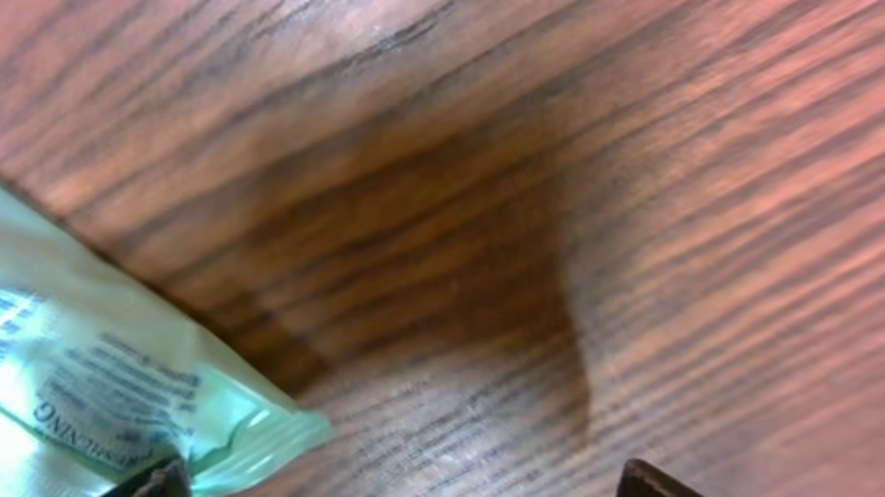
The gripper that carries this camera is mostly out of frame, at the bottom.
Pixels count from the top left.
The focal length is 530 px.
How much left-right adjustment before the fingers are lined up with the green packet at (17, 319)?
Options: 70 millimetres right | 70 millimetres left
70 millimetres left
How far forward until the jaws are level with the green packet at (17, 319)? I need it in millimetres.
13 millimetres
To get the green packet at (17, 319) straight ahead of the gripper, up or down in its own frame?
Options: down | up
up
